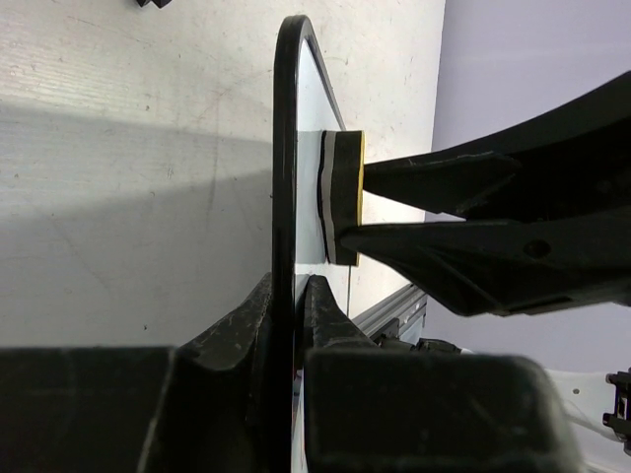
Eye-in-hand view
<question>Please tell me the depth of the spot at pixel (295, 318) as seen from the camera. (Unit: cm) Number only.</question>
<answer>10.8</answer>
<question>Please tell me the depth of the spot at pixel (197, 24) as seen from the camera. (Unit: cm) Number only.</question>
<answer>27.4</answer>
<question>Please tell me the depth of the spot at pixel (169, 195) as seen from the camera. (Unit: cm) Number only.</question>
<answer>27.4</answer>
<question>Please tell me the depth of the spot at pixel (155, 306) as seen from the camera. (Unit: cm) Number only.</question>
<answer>27.7</answer>
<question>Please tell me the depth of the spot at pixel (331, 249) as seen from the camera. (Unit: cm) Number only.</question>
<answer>18.6</answer>
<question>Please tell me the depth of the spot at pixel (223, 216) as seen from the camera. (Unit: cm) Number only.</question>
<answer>32.2</answer>
